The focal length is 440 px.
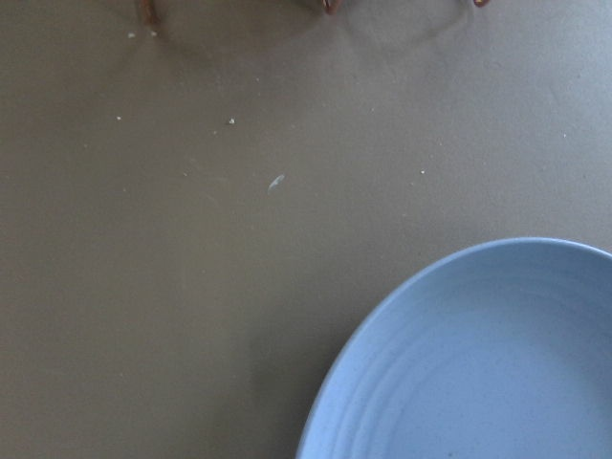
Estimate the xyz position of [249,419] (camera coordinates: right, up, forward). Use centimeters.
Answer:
(-2.4, -7.8, 18.6)

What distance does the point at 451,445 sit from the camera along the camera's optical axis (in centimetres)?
19.9

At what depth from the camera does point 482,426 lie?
0.204 m

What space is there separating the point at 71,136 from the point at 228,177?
0.223 ft

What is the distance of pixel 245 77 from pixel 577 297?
0.193 m

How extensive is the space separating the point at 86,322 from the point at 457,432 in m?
0.167

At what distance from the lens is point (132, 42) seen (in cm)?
20.3

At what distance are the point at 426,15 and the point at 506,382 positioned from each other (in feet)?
0.636

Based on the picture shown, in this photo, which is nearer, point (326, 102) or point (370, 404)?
point (370, 404)

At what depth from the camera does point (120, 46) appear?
0.201 m

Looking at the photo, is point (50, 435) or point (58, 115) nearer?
point (50, 435)

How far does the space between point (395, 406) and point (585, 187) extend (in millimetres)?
161

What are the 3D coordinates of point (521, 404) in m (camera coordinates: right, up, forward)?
(0.102, -0.082, 0.211)

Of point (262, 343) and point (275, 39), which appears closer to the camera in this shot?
point (262, 343)

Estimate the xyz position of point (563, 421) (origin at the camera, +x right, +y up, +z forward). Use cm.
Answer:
(12.5, -9.2, 21.4)

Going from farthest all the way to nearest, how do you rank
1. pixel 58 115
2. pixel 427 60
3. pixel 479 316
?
pixel 427 60 → pixel 479 316 → pixel 58 115

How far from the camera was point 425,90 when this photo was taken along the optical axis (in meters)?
0.233

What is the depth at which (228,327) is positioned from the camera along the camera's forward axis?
0.624ft

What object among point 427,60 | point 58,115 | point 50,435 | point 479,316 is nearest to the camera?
point 50,435

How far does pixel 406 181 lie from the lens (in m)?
0.221

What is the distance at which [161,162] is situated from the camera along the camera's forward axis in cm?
19.6

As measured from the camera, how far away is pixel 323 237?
206 millimetres

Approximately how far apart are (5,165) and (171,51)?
87 millimetres
